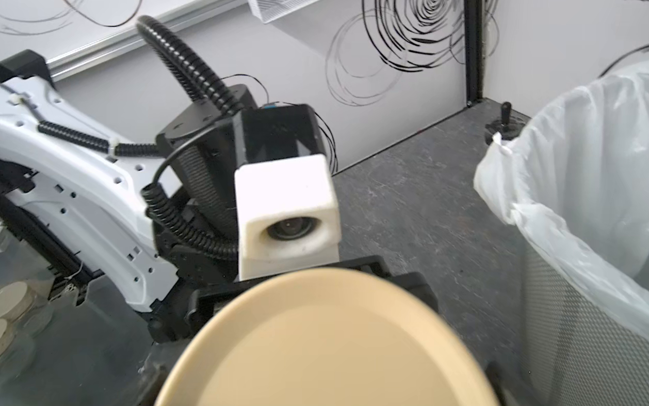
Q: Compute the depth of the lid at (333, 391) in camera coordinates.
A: 7.9 centimetres
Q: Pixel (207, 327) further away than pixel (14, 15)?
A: no
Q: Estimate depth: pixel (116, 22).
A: 56.4 centimetres
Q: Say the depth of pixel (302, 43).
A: 69.5 centimetres
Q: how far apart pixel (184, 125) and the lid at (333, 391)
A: 17.1 centimetres
